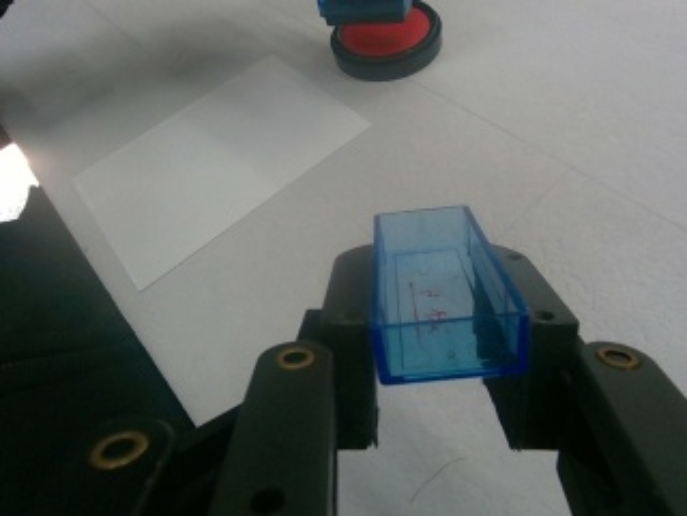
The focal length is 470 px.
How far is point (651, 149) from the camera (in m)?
0.221
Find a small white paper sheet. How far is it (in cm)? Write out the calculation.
Position in the image: (185, 179)
Edges: (106, 235), (315, 88)
Apparent span = sqrt((315 - 106)^2 + (235 - 88)^2) = 256 px
Actual span ≈ 14.5 cm
Distance from the camera = focal length * actual span / apparent span = 470 * 14.5 / 256 = 26.6 cm
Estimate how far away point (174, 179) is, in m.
0.261
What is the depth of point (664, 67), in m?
0.248
